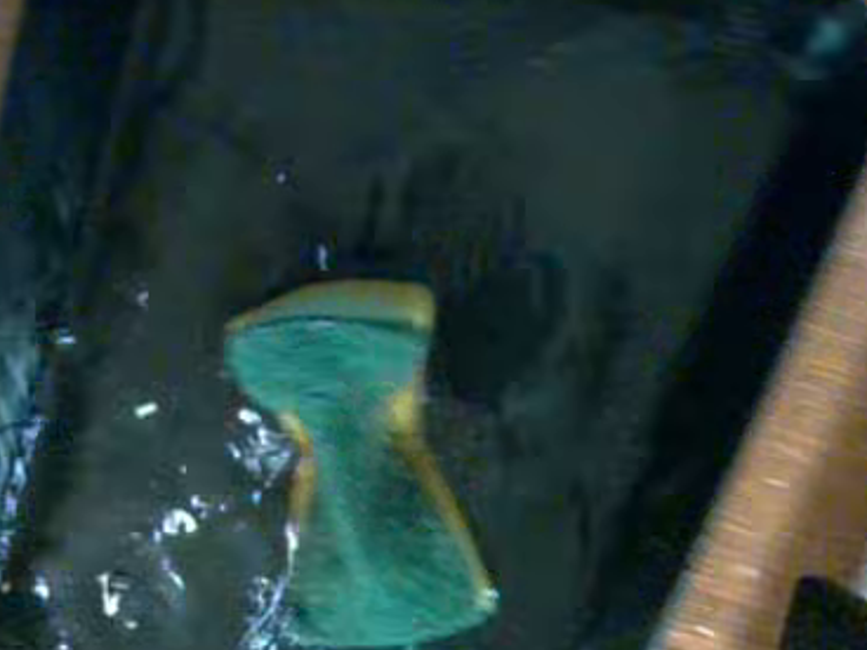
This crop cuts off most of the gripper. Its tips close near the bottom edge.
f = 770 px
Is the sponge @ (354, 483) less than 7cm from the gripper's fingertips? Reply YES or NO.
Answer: NO.
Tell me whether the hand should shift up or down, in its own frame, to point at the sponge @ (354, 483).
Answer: Down.
